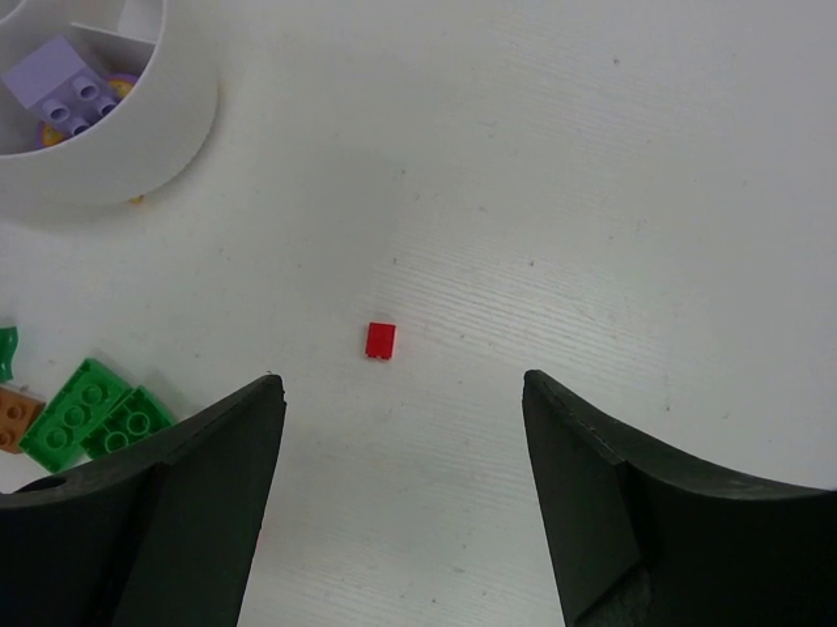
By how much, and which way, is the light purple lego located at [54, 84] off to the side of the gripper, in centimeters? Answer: Roughly 15.0 centimeters to the left.
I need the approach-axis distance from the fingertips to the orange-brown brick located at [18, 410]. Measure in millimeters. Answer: Roughly 71 millimeters.
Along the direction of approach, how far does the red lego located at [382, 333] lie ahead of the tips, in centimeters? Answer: About 11.0 centimeters, forward only.
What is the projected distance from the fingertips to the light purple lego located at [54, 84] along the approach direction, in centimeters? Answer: 13.5 centimeters ahead.
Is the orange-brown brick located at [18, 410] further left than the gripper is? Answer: yes
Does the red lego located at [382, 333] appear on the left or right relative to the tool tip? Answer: Left.
